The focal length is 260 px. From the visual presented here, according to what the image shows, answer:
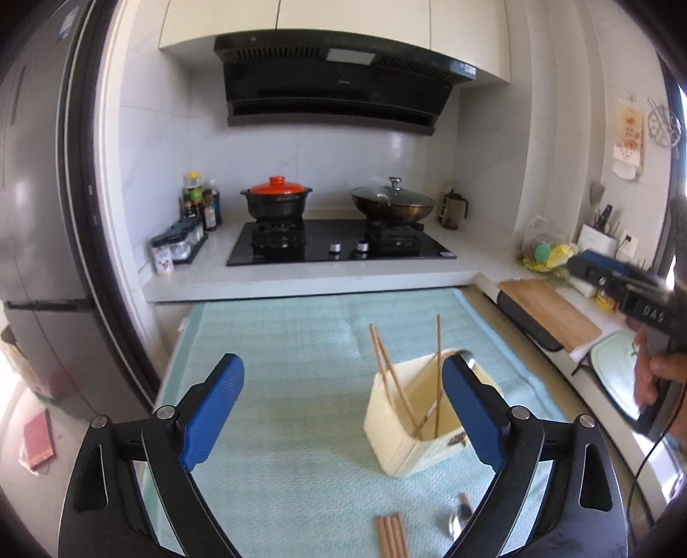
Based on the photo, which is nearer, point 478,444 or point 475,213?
point 478,444

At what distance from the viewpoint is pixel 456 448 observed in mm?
303

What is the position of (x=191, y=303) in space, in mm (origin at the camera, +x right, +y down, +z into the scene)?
(-410, 52, 643)

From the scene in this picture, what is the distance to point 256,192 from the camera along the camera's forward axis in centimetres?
78.4

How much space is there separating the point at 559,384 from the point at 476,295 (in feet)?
1.296

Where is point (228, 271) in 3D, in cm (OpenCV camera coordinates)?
(-31.2, -3.6, 69.0)

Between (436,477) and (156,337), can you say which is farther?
(156,337)

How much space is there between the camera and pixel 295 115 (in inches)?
34.19

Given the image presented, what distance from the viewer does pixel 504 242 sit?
89.7cm

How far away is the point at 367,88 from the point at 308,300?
0.808 m

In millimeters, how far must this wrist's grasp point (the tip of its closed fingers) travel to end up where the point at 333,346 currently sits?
431

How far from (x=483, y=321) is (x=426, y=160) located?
0.854 meters

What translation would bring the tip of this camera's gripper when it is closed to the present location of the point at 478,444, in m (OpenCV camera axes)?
(0.048, 0.021, -0.060)

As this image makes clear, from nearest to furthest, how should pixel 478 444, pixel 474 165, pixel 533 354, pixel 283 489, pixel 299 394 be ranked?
pixel 478 444, pixel 283 489, pixel 299 394, pixel 533 354, pixel 474 165

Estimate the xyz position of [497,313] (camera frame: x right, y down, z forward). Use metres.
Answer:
(0.461, 0.085, 0.682)

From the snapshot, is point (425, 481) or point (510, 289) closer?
point (425, 481)

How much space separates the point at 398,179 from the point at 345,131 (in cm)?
35.5

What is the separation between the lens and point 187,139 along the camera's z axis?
84.6 cm

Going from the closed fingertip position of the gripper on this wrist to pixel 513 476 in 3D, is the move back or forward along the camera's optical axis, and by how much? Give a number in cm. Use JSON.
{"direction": "back", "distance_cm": 8.7}

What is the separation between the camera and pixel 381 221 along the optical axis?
0.894 metres

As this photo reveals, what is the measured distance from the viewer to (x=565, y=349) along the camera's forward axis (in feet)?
1.436

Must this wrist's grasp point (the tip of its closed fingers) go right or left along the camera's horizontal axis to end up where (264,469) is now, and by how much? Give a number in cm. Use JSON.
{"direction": "left", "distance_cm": 11.1}

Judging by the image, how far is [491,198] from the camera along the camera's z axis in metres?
0.943

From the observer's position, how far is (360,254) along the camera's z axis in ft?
2.675

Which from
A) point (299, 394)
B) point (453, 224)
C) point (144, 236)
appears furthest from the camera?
point (453, 224)

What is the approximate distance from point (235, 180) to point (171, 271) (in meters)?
0.554

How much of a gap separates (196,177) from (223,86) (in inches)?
16.46
